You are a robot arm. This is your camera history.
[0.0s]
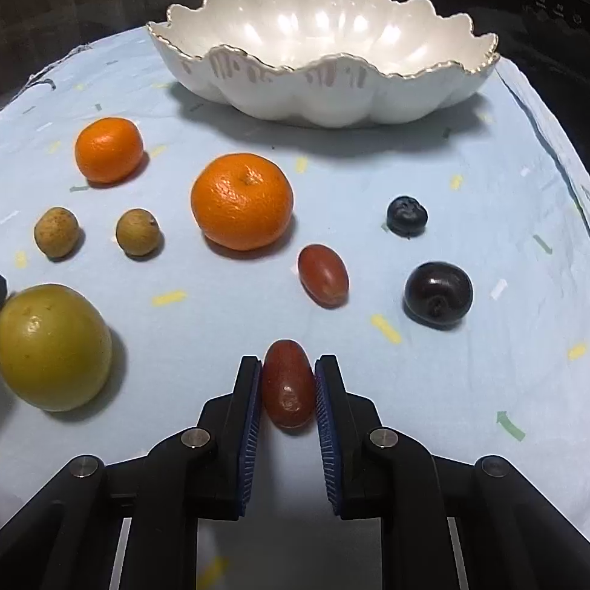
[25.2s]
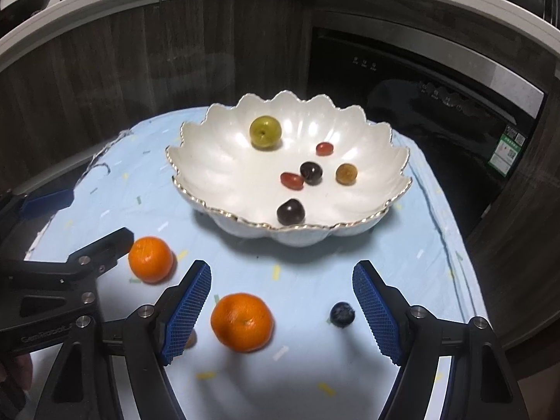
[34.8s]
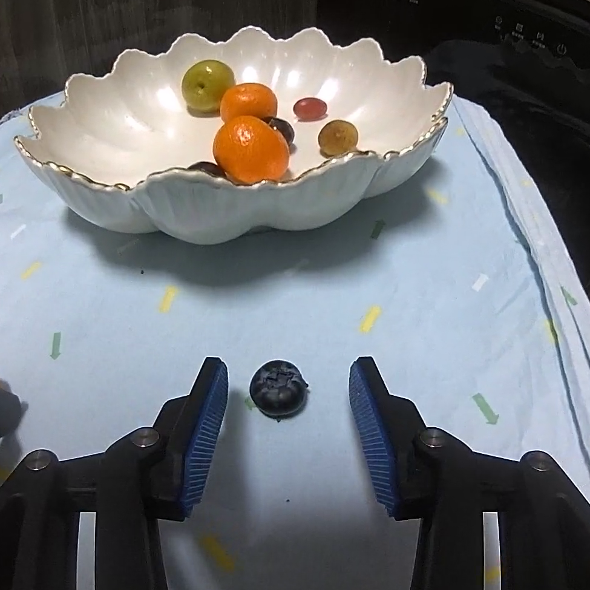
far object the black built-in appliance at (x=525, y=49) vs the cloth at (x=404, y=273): the black built-in appliance
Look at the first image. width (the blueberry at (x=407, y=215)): 0.021 metres
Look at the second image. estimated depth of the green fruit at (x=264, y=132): 0.330 metres
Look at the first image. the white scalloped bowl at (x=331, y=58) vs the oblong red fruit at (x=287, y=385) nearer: the oblong red fruit
